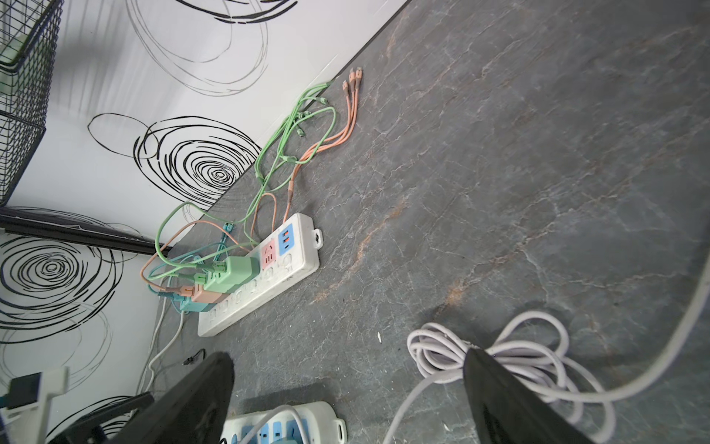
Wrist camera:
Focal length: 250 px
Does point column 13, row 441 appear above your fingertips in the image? No.
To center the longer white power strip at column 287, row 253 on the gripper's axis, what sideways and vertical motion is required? Left 8.5 centimeters / down 10.0 centimeters.
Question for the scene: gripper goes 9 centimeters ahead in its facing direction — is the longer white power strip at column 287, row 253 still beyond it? Yes.
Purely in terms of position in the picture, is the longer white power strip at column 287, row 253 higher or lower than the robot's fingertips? Higher.
